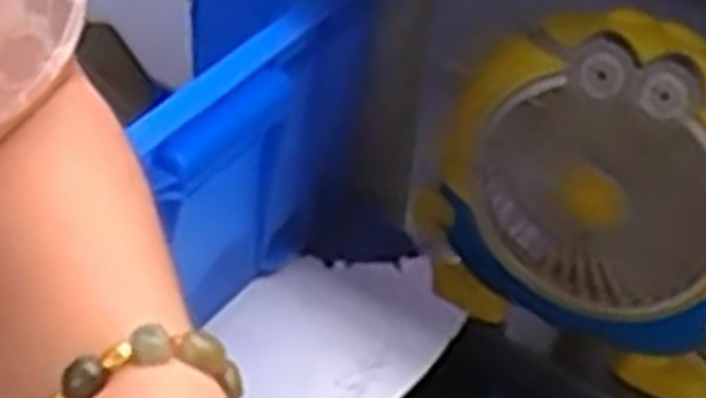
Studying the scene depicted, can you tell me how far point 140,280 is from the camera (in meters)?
0.350

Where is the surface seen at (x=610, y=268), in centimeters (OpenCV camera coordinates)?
(17.8, 4.8, 90.6)

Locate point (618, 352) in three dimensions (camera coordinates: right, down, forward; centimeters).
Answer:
(19.2, 11.1, 94.8)

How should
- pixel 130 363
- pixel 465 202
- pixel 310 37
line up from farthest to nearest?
pixel 465 202 → pixel 310 37 → pixel 130 363

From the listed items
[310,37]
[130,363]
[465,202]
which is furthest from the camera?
[465,202]

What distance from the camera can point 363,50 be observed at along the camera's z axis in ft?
2.705

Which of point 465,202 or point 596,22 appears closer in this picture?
point 596,22

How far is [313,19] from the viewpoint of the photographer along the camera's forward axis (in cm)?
78.4

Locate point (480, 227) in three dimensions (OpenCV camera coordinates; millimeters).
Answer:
(93, 21, 953)

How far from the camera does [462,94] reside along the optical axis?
36.17 inches

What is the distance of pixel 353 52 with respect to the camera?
2.673 feet

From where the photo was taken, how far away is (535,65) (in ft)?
2.861

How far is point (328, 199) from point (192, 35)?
147 millimetres

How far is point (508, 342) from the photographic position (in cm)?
99.0

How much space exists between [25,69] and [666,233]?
0.611m

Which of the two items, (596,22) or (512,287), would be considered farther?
(512,287)

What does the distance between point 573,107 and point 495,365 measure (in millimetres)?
242

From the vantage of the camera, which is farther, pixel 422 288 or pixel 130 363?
pixel 422 288

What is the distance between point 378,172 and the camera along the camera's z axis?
88.8 cm

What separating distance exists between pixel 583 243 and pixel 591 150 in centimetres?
7.3

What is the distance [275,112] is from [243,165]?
3.8 centimetres

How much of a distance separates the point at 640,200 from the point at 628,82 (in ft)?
0.281

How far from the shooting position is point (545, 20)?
0.862 meters
